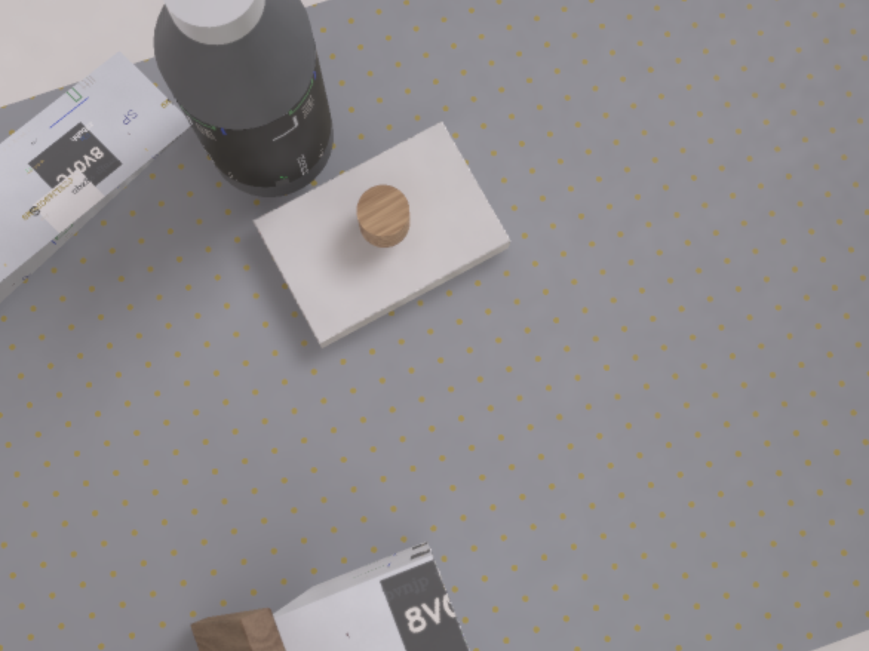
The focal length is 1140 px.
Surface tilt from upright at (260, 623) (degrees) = 75
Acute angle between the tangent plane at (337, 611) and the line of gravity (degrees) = 90
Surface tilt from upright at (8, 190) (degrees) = 81
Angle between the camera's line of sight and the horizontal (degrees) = 81
